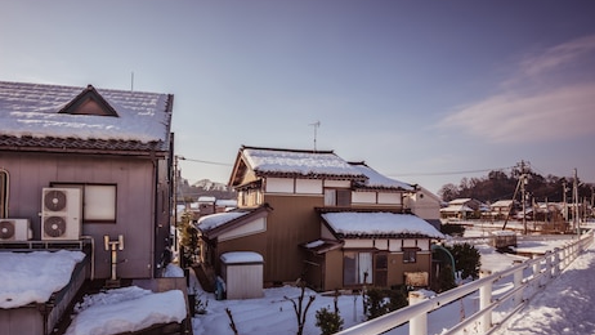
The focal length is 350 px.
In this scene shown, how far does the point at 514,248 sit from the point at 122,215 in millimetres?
36424

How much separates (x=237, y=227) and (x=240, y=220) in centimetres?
50

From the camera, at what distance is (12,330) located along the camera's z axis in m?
6.01

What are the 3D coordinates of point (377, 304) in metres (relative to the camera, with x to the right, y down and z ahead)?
(3.10, 5.45, 14.36)

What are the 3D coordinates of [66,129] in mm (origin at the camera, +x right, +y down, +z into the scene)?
(-6663, -1089, 9353)

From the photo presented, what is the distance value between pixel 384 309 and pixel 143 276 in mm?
8841

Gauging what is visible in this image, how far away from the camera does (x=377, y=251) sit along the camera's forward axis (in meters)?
20.6

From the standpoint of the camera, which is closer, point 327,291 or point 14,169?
point 14,169

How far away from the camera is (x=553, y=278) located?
13237mm

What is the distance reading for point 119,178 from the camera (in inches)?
386

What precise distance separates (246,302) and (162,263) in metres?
4.59

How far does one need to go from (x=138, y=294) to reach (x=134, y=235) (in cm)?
206

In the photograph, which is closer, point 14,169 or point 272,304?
point 14,169

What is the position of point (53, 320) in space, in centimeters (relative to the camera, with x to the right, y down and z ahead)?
(-487, 305, 645)

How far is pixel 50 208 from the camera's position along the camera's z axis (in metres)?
8.74

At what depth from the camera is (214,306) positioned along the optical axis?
630 inches

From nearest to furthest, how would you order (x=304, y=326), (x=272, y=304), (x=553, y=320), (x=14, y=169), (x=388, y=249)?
(x=553, y=320)
(x=14, y=169)
(x=304, y=326)
(x=272, y=304)
(x=388, y=249)

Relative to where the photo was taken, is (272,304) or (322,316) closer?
(322,316)

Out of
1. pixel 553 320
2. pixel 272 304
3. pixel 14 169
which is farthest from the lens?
pixel 272 304

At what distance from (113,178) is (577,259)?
2228 centimetres

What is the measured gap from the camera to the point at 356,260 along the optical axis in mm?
20222

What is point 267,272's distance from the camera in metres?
20.3

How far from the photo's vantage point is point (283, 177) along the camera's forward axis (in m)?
21.5
